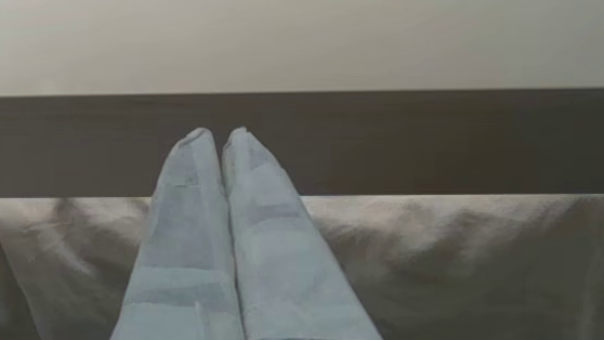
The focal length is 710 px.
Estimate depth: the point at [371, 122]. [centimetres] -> 39.0
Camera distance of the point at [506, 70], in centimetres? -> 38.7
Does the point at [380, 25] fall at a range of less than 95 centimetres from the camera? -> yes
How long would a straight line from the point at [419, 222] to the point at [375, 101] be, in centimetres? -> 35.2
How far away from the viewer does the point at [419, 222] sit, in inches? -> 28.0
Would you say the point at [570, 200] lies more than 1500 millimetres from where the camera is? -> no
